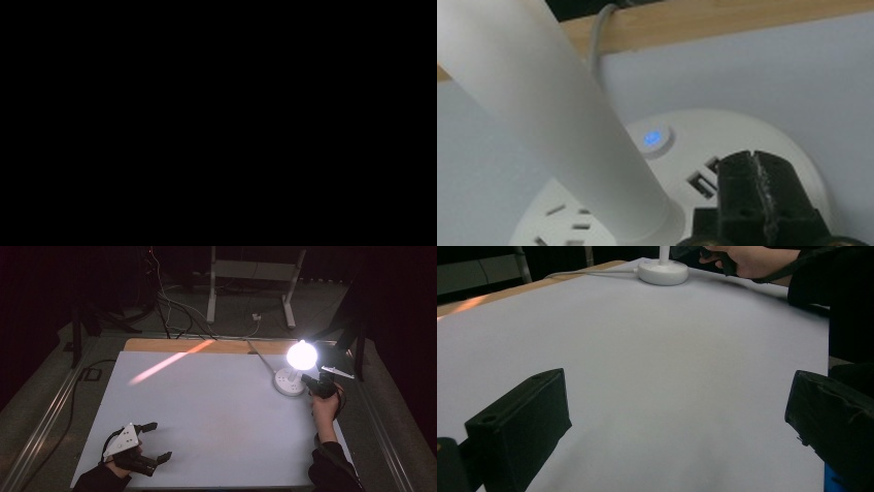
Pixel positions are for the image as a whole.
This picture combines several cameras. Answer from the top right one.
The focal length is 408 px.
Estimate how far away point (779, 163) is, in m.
0.10
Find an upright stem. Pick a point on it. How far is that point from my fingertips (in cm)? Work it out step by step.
Where the fingertips would meet: pixel (743, 189), depth ≈ 11.2 cm
Upright stem: pixel (540, 82), depth ≈ 7.8 cm
Forward = object depth − fingertip depth = 7.8 − 11.2 = -3.4 cm
Right of the fingertips ≈ -4.2 cm
Down from the fingertips ≈ -2.2 cm
Distance = √(forward² + right² + down²) = √((-3.4)² + (-4.2)² + (-2.2)²) = 5.8 cm
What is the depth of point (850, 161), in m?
0.17
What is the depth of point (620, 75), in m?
0.25
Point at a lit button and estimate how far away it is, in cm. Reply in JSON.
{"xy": [652, 138], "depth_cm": 16.0}
